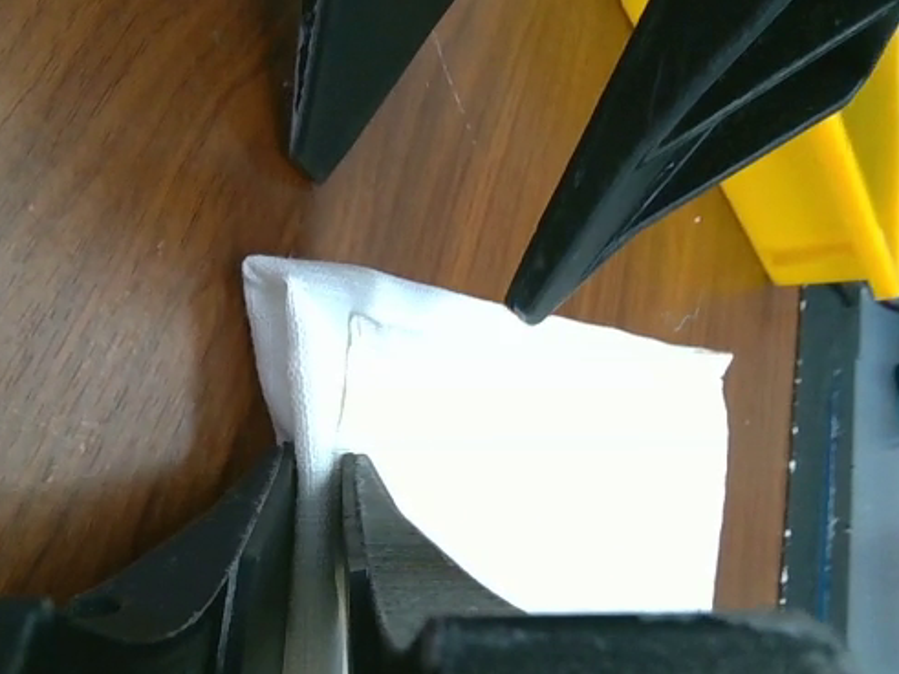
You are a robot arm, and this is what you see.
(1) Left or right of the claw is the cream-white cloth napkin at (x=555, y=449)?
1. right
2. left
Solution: 1
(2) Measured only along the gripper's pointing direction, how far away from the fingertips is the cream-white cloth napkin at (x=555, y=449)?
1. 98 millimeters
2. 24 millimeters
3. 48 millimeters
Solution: 3
